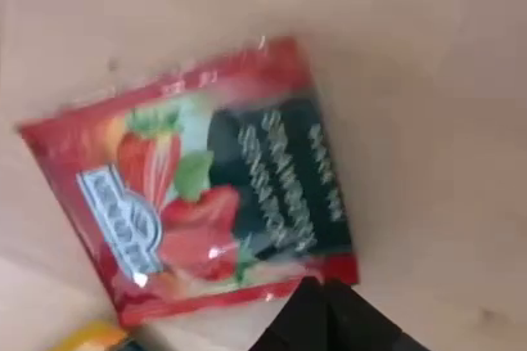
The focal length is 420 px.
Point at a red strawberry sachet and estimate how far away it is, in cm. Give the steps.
Pixel: (188, 169)
Opposite edges: (158, 80), (231, 304)
Span in the image = sqrt((231 - 158)^2 + (304 - 80)^2) = 236 px
True span: about 6.3 cm
Distance from the camera = focal length * true span / span in the image = 420 * 6.3 / 236 = 11.2 cm
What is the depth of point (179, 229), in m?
0.112
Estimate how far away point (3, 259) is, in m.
0.128
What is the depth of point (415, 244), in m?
0.109
